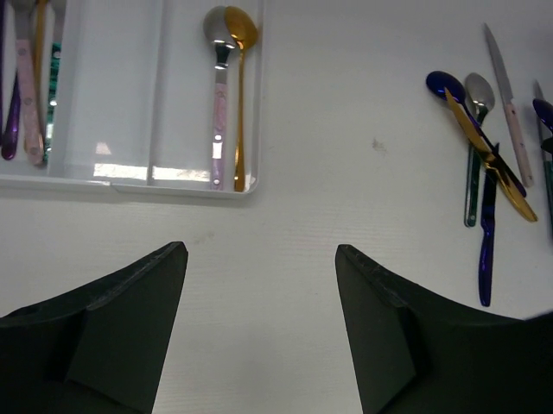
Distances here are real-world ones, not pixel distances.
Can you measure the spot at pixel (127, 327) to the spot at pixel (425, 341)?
about 7.5cm
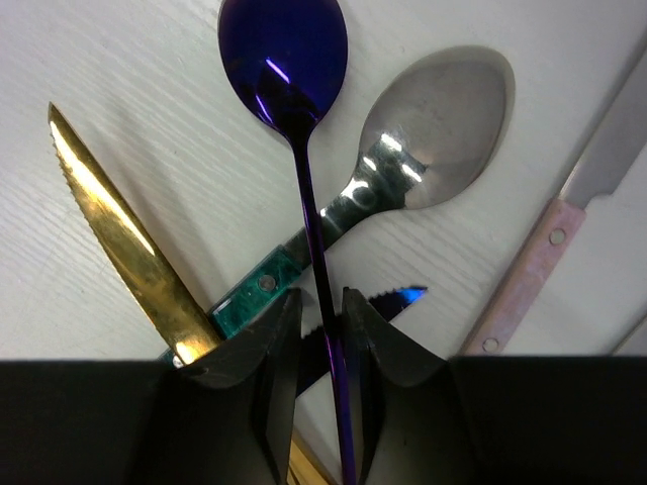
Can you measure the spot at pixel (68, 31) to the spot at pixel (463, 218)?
about 14.9cm
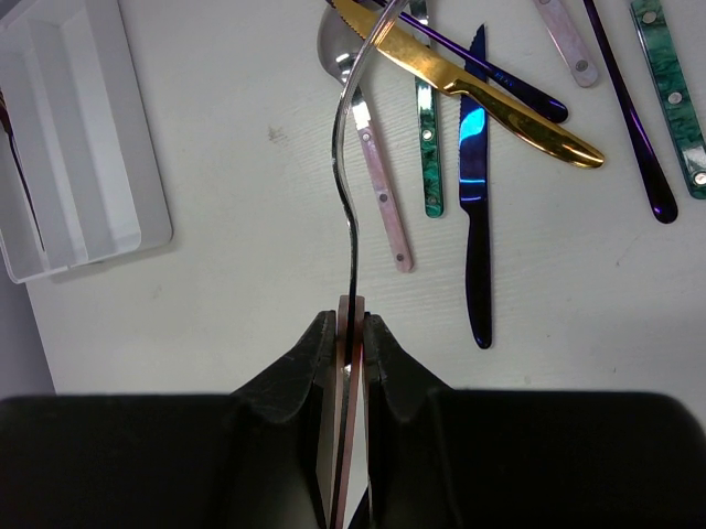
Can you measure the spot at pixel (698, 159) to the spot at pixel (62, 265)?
about 61.3cm
